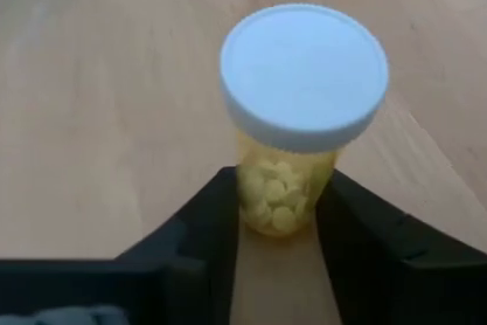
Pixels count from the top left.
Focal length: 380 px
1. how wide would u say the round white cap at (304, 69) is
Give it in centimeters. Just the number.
2.5
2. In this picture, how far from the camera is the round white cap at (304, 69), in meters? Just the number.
0.057
